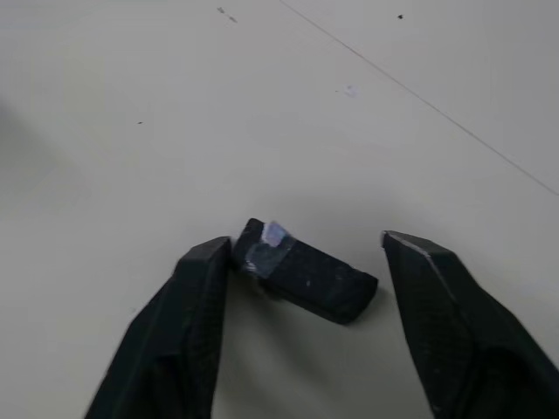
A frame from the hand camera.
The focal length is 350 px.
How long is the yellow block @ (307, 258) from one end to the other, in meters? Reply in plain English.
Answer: I can't spot any yellow block.
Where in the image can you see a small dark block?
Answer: (307, 271)
